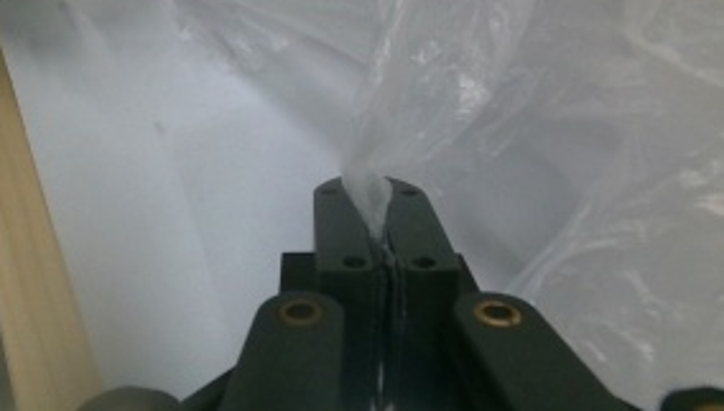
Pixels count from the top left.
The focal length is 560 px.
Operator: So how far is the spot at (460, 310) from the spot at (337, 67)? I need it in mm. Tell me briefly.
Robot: Best guess: 123 millimeters.
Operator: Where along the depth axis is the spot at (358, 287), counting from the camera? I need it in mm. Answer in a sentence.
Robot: That's 80 millimeters.
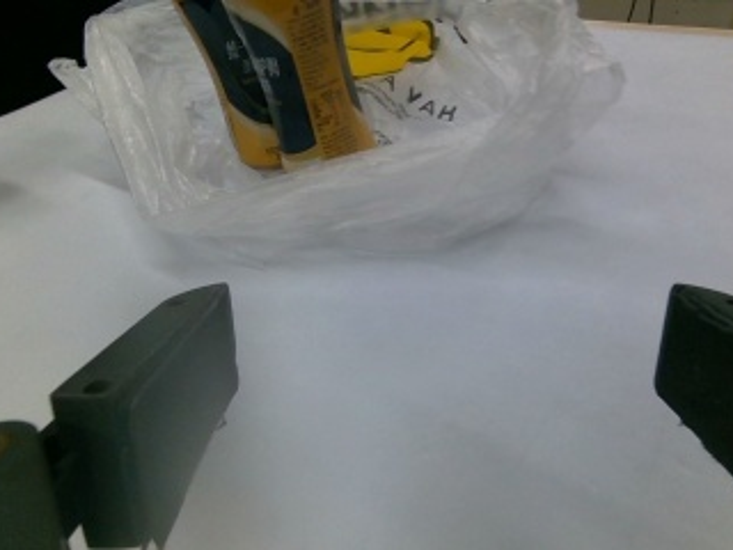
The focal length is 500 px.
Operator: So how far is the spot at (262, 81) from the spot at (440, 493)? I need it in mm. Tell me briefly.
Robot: Best guess: 216 millimeters.
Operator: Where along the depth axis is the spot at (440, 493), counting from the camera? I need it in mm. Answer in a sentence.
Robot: That's 160 millimeters.
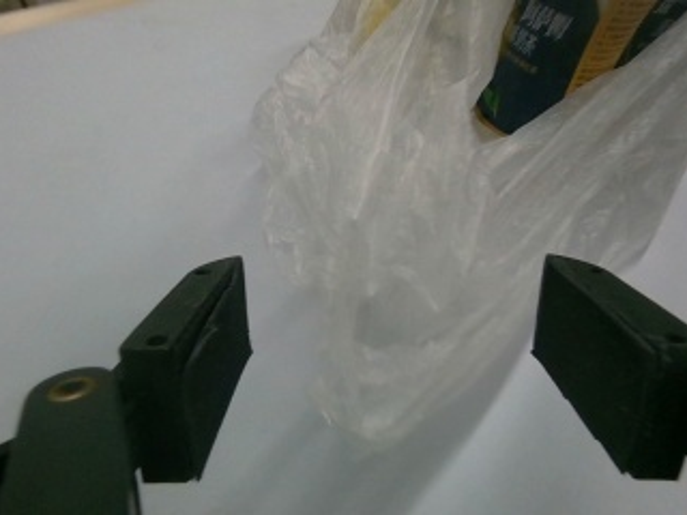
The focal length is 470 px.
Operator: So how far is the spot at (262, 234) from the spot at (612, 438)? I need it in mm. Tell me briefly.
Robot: Best guess: 155 millimeters.
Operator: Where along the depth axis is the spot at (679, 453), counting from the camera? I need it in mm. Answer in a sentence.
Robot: That's 69 millimeters.
